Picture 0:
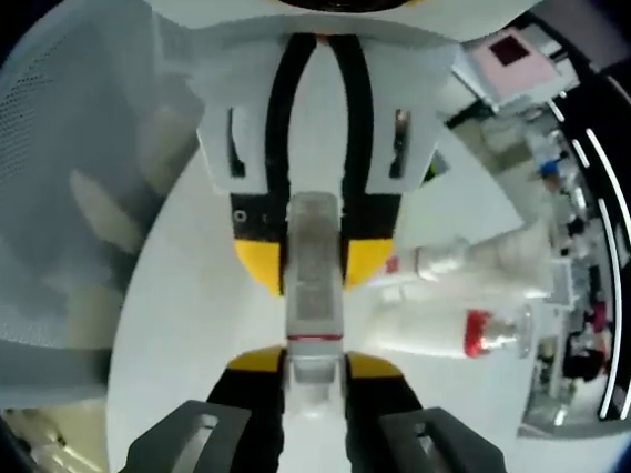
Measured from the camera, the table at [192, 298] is 17.3 centimeters away.
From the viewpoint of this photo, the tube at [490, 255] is 14.9 centimeters away.
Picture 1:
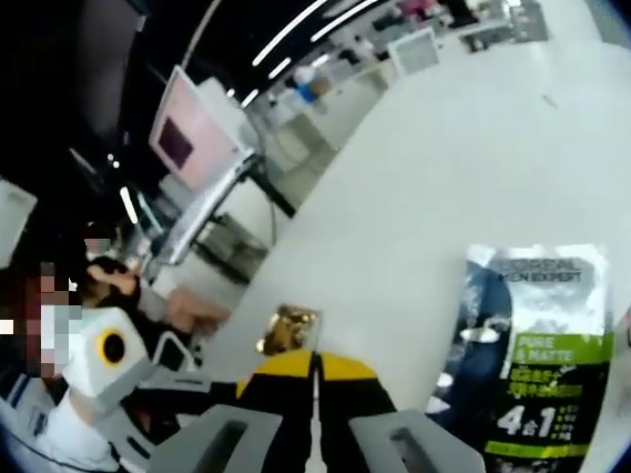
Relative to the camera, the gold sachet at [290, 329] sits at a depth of 22.8 centimeters.
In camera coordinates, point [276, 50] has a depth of 329.1 centimeters.
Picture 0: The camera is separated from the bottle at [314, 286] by 11.2 centimeters.
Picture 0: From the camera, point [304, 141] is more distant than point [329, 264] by 15.0 centimeters.
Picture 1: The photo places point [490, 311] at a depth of 11.2 centimeters.
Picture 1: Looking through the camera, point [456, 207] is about 19.3 centimeters away.
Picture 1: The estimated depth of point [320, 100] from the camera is 224.9 centimeters.
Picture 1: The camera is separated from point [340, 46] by 313.8 centimeters.
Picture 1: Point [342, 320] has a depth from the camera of 19.7 centimeters.
